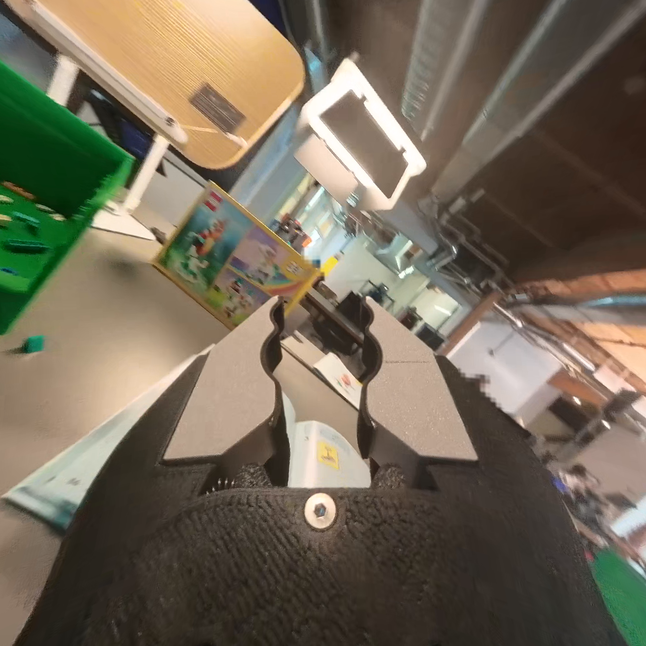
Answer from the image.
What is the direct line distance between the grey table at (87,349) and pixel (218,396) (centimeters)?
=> 17
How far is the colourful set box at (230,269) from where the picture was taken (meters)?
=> 0.37
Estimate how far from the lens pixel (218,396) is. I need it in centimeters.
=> 8
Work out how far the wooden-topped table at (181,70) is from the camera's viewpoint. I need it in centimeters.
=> 37
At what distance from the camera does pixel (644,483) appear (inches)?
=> 179
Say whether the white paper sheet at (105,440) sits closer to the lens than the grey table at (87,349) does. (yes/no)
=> yes
